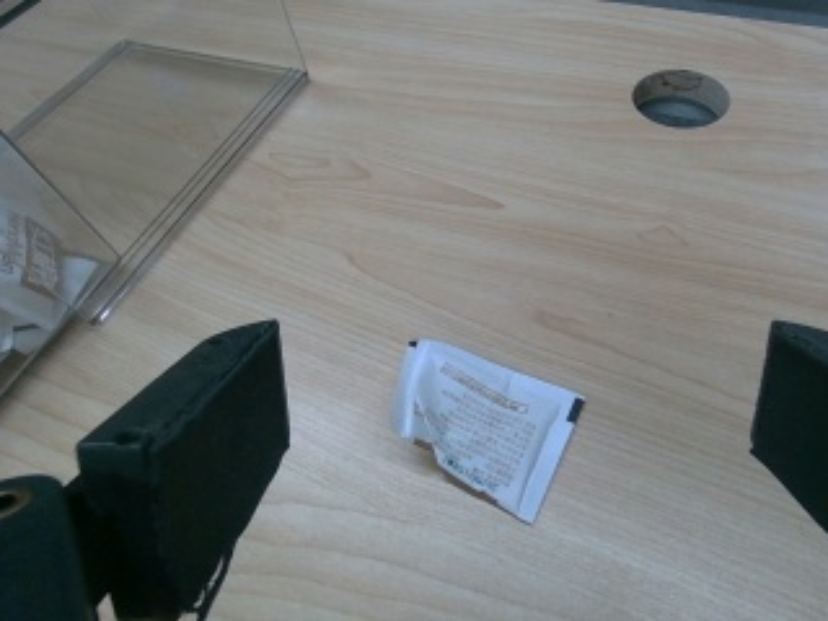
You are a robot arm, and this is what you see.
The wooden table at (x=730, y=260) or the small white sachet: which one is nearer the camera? The small white sachet.
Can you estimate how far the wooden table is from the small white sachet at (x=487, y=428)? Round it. ~13 centimetres.
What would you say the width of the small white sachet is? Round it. ~6 centimetres.
